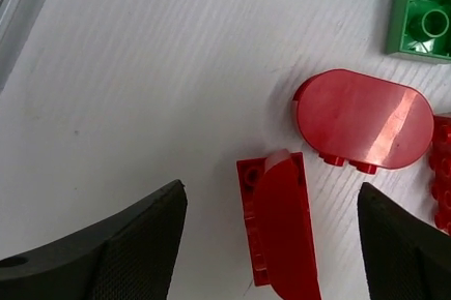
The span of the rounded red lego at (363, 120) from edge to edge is 4.0 cm.
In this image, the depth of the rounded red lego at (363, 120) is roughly 17.9 cm.
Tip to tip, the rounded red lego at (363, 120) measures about 6.4 cm.
